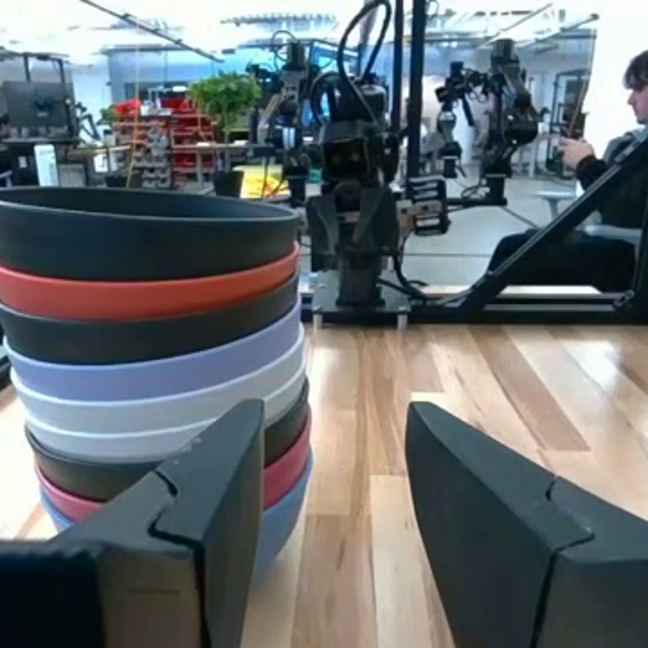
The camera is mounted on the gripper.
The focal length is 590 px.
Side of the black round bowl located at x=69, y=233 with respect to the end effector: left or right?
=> left
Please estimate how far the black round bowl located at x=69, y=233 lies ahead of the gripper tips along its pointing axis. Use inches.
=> about 4.8 inches
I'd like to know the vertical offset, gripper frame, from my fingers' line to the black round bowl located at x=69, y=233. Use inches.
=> 0.6 inches up
